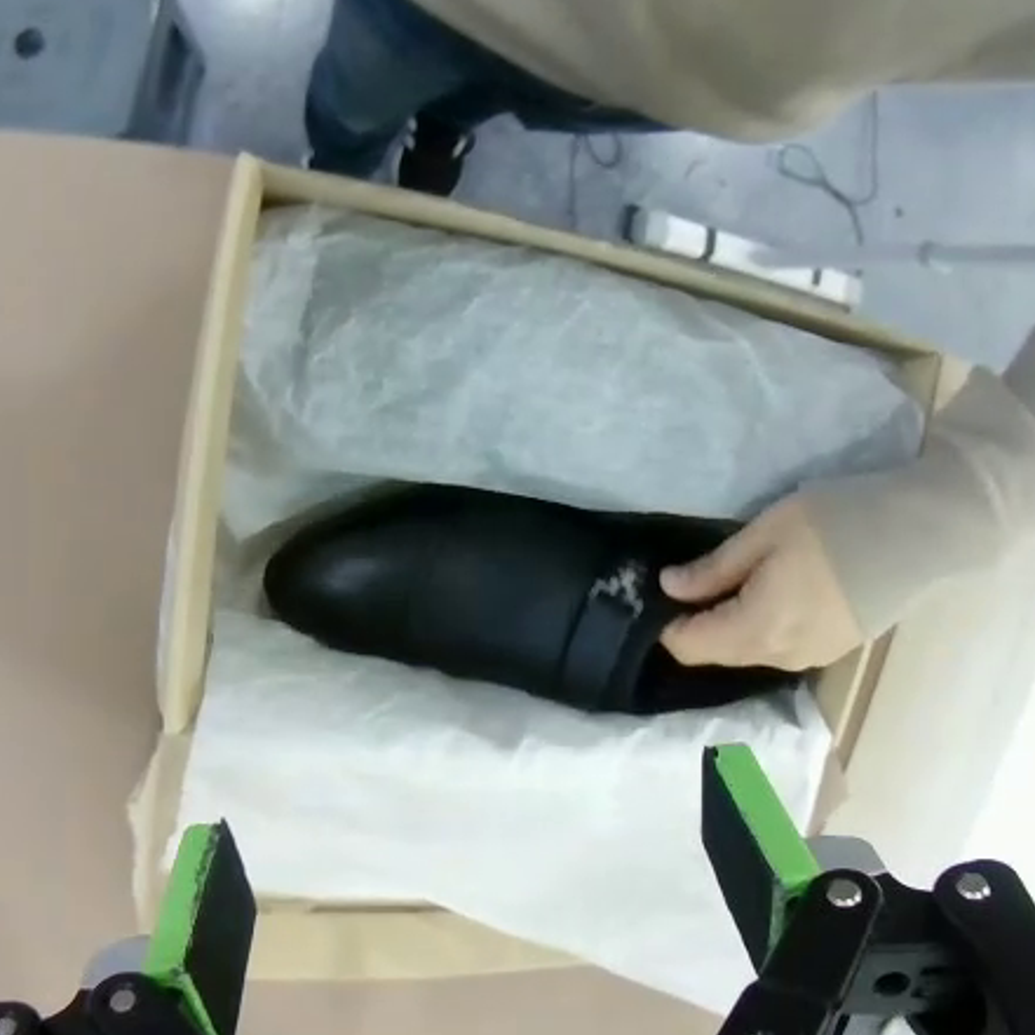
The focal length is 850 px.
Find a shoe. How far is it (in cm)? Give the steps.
Location: (475, 585)
Edges: (523, 688), (546, 504)
Size in the image = √((546 − 523)² + (688 − 504)²) = 185 px
True size ≈ 8.0 cm
Distance = focal length × true size / size in the image = 850 × 8.0 / 185 = 36.8 cm
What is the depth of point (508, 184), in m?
1.199
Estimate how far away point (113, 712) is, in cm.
42.4
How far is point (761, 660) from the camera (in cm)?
33.8
